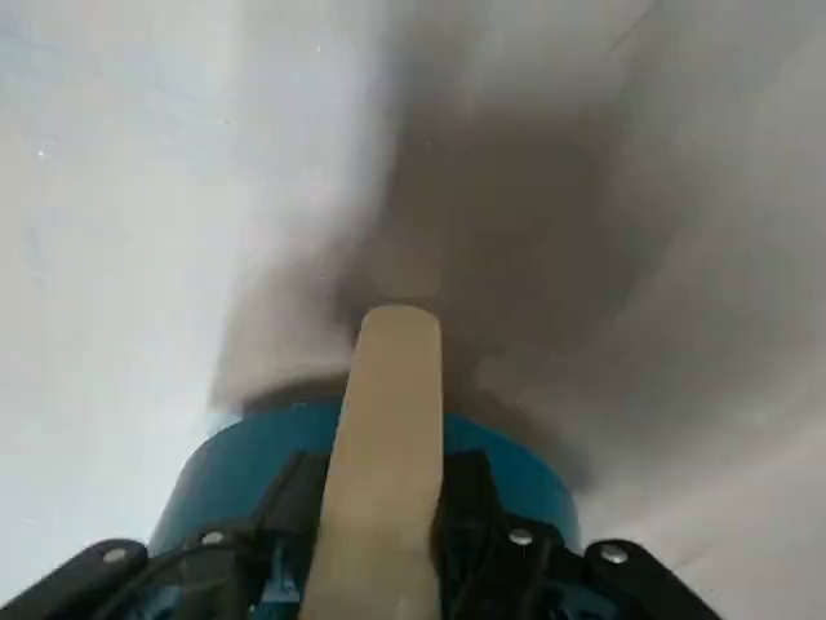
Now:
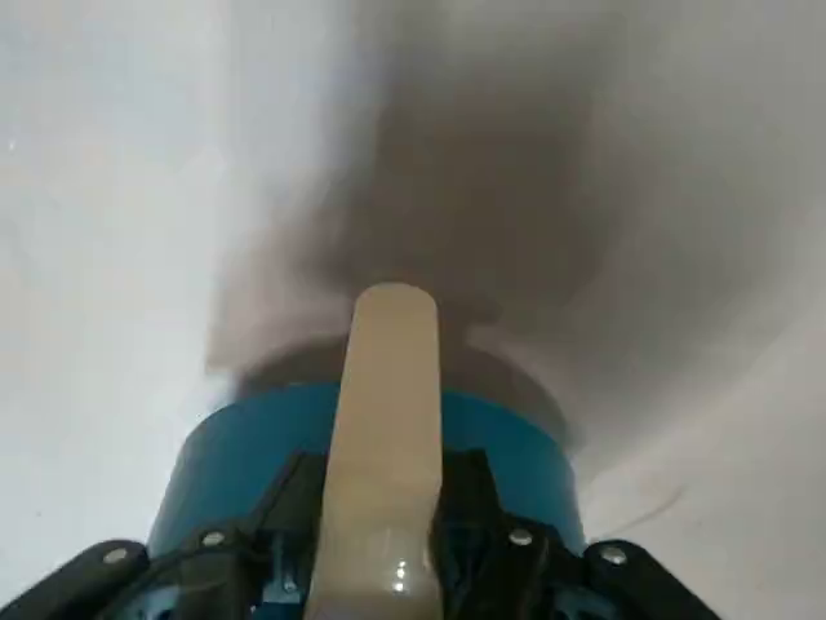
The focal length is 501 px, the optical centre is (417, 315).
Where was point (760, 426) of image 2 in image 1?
[790, 489]
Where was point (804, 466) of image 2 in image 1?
out of view
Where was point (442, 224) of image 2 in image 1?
[460, 260]
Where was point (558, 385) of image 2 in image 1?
[573, 431]
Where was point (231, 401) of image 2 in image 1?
[237, 420]
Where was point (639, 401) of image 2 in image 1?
[659, 452]
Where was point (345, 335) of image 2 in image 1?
[353, 365]
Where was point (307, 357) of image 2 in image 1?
[314, 384]
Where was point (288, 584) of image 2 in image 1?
moved
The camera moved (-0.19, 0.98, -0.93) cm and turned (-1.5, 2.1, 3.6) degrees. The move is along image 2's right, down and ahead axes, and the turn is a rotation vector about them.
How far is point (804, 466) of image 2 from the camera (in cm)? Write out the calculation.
In image 1: out of view, so can't triangulate
Estimated depth ≈ 31.7 cm
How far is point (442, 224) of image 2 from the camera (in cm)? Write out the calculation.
In image 1: (460, 260)
Lens distortion: small
Corrected for the turn = (460, 260) rotated by (1.5, -2.1, -3.6) degrees = (438, 245)
Shift in y = 245 − 224 = 21 px
Pixels from centre = 245 − 315 = -70 px
Depth = (focal length × move down − pixels from centre × move ahead) / shift = (501 × 0.98 − (-70) × (-0.93)) / 21 = (490.98 − 65.1) / 21 = 425.88 / 21 = 20.3 cm
